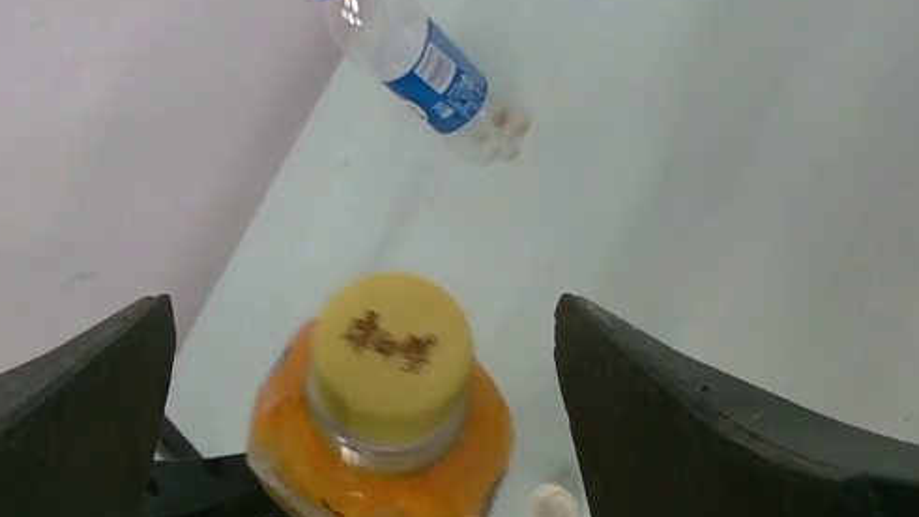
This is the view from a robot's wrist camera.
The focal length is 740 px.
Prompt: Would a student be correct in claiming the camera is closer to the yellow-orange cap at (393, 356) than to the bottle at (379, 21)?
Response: Yes.

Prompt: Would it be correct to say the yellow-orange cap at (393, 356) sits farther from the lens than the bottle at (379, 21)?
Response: No.

